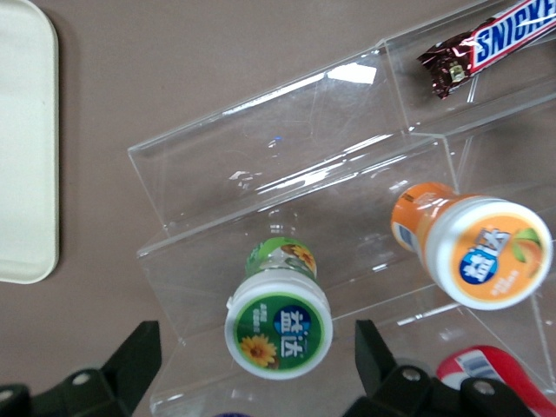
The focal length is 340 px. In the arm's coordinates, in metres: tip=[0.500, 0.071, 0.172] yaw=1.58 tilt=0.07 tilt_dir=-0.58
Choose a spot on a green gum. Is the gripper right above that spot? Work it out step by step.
Green gum: at (280, 320)
Spot straight below the gripper: (263, 312)
Offset right in the picture ≈ 0.008 m
Offset up in the picture ≈ -0.004 m
Picture right, in the arm's axes = (cos(yaw), sin(yaw)) = (cos(1.58), sin(1.58)) = (-0.009, 1.000)
Picture up, in the arm's axes = (-sin(yaw), cos(yaw)) = (-1.000, -0.009)
Move = offset right * picture right + offset up * picture up = 0.008 * (-0.009, 1.000) + (-0.004) * (-1.000, -0.009) = (0.004, 0.008) m
New position = tip + move = (0.500, 0.071) + (0.004, 0.008) = (0.504, 0.079) m
Length of the move = sqrt(0.004^2 + 0.008^2) = 0.009 m
Lined up (within 0.02 m)? 0.009 < 0.02, so yes
